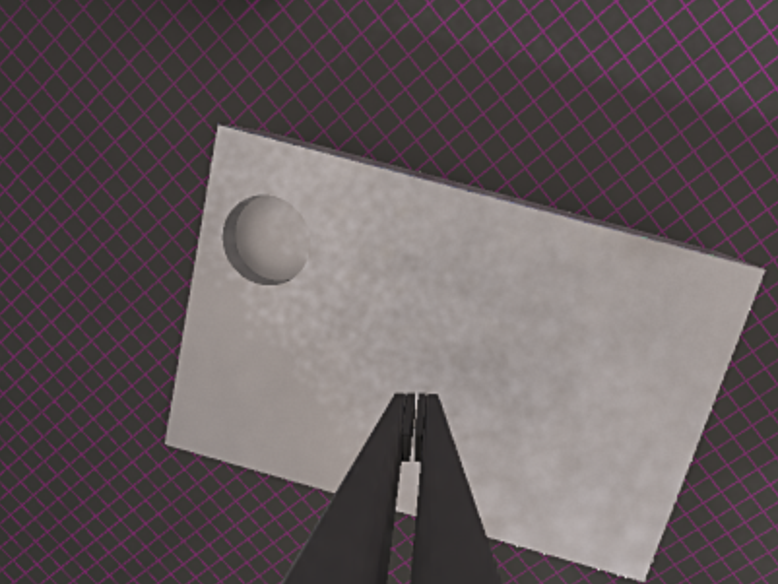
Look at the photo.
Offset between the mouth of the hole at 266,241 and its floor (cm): 1.2
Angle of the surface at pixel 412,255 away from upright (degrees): 90
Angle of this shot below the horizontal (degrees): 76
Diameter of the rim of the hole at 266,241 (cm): 3.4
